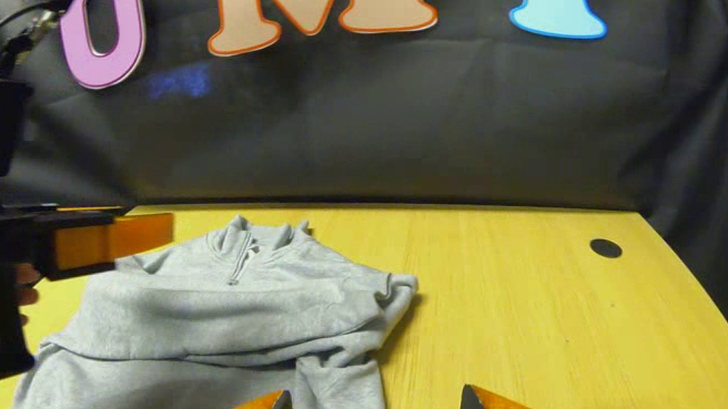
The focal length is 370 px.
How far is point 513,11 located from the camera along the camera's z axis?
0.446 metres

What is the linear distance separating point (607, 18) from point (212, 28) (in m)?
0.657

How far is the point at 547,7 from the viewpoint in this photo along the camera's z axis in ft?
1.412

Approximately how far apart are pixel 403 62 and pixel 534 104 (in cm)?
21.9

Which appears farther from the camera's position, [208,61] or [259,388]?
[208,61]

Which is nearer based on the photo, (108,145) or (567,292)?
(567,292)

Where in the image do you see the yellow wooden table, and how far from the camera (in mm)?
(546, 327), 327 mm

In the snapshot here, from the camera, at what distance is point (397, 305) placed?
34.0cm

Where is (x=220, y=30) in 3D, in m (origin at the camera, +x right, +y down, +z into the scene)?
(-0.238, -0.340, 0.495)

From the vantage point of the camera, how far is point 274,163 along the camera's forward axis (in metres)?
0.628

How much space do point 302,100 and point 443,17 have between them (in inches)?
10.79

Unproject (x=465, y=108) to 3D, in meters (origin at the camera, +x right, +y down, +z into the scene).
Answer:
(0.158, -0.177, 0.529)

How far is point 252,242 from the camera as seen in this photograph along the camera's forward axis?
541mm

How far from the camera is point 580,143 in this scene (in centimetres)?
51.4

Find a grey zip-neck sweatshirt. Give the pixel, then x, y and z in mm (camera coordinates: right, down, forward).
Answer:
(213,327), at (-154, 137, 317)

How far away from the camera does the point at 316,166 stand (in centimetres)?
61.9

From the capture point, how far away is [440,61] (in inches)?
19.83

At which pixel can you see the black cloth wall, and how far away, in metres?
[380, 116], 0.559 metres

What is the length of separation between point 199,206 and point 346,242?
388mm

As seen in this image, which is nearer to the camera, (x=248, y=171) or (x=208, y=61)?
(x=208, y=61)
